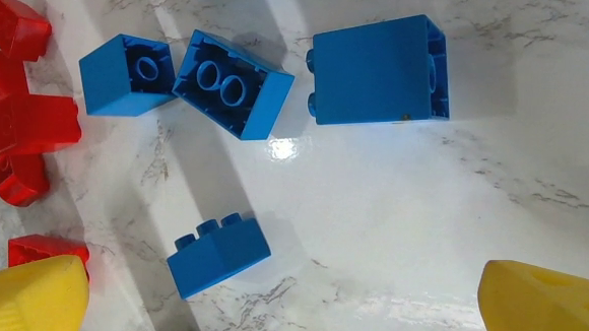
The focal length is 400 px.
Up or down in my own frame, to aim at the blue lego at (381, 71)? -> Up.
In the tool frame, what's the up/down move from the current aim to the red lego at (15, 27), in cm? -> 1.9 centimeters up.
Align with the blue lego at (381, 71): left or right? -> Right.
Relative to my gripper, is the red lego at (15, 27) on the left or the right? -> Left.
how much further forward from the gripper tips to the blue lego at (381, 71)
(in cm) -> Approx. 5.1 centimeters.
